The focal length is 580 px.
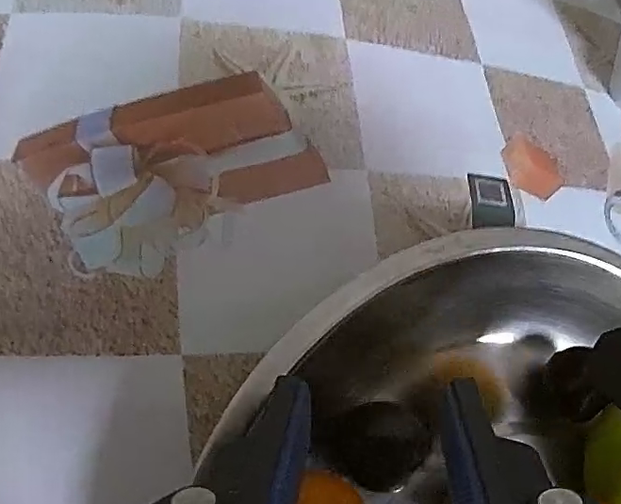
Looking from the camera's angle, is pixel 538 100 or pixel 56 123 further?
pixel 538 100

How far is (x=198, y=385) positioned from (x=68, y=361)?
3.8 cm

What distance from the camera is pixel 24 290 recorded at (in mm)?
154

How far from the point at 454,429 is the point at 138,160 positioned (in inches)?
5.01

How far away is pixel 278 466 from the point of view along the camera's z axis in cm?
9.0

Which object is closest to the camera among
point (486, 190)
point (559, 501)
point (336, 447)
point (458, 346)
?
point (559, 501)

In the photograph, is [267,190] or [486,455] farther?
[267,190]

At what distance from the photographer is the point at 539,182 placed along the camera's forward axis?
0.739ft

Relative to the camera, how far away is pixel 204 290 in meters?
0.17

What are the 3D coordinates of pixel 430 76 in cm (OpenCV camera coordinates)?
(4.8, -7.2, 22.7)

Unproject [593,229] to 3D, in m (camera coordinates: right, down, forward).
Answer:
(0.120, -0.009, 0.226)

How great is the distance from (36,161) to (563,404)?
19.2 centimetres

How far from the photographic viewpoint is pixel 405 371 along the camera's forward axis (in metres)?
0.18

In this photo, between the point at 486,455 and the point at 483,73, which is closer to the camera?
the point at 486,455

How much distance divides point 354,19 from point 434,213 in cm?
8.9

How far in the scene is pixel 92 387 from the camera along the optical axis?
0.499 feet

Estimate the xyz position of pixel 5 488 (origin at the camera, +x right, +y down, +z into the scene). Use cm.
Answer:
(-8.6, 6.5, 13.5)

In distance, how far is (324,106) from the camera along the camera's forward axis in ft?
0.67

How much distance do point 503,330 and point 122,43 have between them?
16.8cm

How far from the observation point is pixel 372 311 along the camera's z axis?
0.15 meters

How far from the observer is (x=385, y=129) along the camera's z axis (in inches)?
8.26

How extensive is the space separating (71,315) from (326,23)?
0.15m

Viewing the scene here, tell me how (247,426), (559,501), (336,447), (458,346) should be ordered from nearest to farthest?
(559,501), (247,426), (336,447), (458,346)
